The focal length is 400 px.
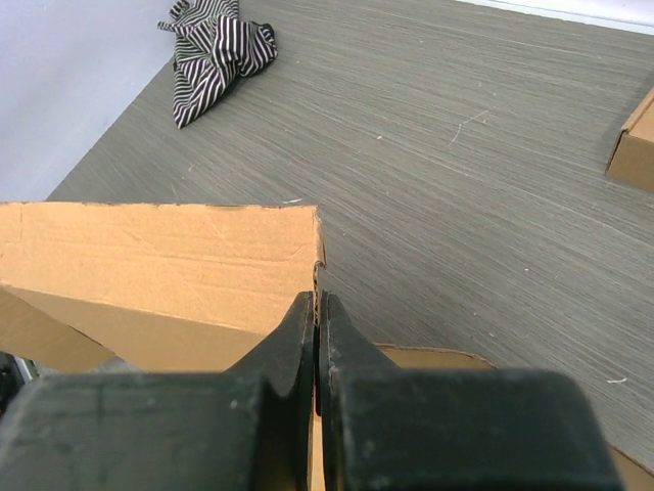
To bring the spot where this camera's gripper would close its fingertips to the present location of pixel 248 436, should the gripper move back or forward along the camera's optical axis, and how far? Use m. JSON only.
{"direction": "back", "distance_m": 0.114}

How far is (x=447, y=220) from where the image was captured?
38.5 cm

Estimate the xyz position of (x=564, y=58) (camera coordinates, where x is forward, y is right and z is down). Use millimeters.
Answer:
(406, 249, -196)

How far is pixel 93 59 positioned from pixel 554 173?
717mm

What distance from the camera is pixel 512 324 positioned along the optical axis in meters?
0.33

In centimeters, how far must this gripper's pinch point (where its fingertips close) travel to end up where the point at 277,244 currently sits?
3.1

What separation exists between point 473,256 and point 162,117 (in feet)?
1.73

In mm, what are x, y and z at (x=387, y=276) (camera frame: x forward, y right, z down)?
(385, 63, 25)

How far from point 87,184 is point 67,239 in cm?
51.1

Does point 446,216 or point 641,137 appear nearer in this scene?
point 641,137

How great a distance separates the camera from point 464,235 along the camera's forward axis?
37.3 cm

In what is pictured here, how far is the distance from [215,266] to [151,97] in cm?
61.6

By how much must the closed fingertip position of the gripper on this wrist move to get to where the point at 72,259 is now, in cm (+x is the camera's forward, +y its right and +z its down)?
(5.6, -12.7, -1.3)

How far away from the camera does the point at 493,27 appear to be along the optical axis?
0.46 metres

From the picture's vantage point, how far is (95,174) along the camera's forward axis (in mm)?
649

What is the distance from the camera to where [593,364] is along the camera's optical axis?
0.29 meters

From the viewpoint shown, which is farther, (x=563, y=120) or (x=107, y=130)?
(x=107, y=130)

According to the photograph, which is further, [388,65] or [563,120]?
[388,65]

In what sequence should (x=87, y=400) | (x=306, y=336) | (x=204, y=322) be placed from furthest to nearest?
(x=204, y=322) → (x=306, y=336) → (x=87, y=400)

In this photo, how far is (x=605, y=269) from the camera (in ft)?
1.04

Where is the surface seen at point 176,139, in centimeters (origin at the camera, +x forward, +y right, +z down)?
(60.1, -21.8, -16.6)

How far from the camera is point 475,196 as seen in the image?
384mm

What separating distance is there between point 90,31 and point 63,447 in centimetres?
80.5

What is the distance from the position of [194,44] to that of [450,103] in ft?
1.41

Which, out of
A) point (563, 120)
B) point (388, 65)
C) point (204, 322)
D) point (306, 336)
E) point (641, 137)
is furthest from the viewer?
point (388, 65)

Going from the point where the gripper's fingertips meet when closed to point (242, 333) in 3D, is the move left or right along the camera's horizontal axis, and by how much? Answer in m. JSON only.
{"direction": "left", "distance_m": 0.031}

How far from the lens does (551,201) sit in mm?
354
